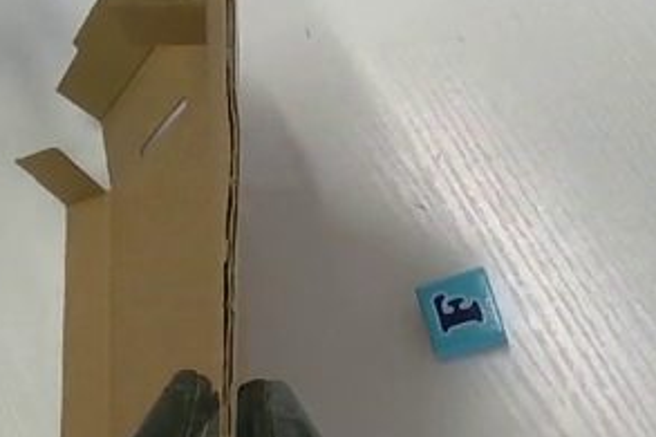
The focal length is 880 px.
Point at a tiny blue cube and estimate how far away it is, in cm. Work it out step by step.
Position in the image: (462, 314)
Edge pixels: (449, 276), (474, 353)
Size in the image = √((474 - 449)² + (353 - 276)²) = 81 px
True size ≈ 3.2 cm
Depth = focal length × true size / size in the image = 880 × 3.2 / 81 = 34.8 cm
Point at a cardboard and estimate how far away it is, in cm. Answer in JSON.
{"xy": [173, 182], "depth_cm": 37.6}
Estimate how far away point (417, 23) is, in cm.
40.7
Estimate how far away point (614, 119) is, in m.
0.365
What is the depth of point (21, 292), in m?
0.449
